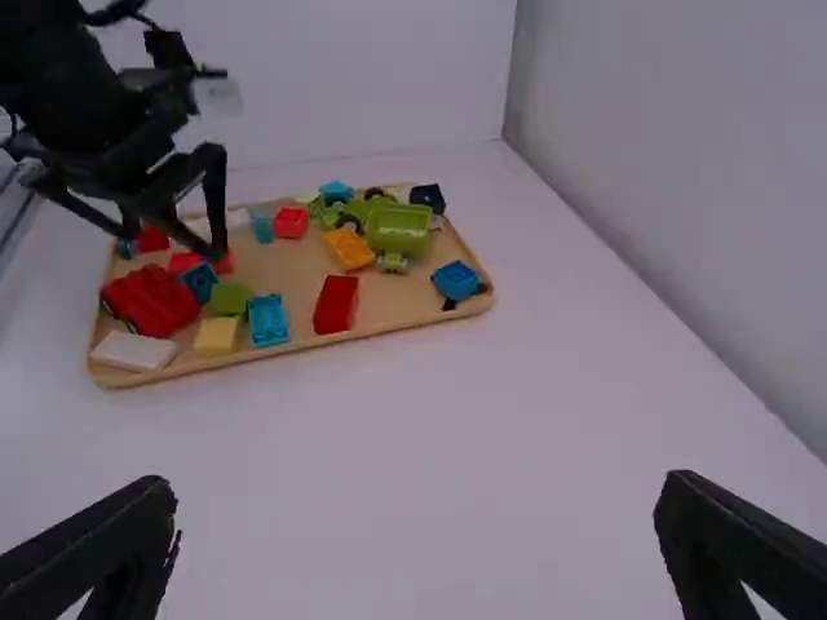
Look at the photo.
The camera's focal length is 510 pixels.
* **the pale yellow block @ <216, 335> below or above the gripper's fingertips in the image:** above
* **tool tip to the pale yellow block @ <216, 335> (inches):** 15
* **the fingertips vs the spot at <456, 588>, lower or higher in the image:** higher
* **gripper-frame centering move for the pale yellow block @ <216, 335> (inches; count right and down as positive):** [-7, 5]
